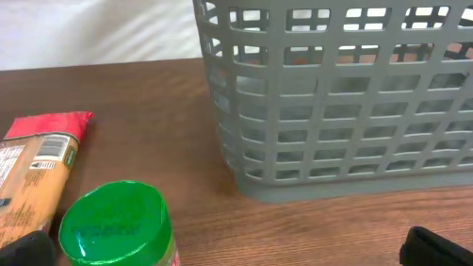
Question: If a divider were set up midway between the pasta packet at pixel (x=15, y=191) and the green-lidded jar at pixel (x=121, y=244), which compartment would the pasta packet at pixel (x=15, y=191) end up in, from the camera's view: right or left?
[A] left [B] right
Answer: [A]

Question: To set a sponge in the same half of the image as the pasta packet at pixel (x=15, y=191), should the robot put it in the right or left half?
[A] left [B] right
Answer: [A]

Question: If the robot kept only the right half of the image, would the green-lidded jar at pixel (x=121, y=244) still be visible?
[A] yes [B] no
Answer: [B]

Question: Would the pasta packet at pixel (x=15, y=191) need a longer hook than the green-lidded jar at pixel (x=121, y=244) to pull it in to the camera?
[A] no [B] yes
Answer: [B]

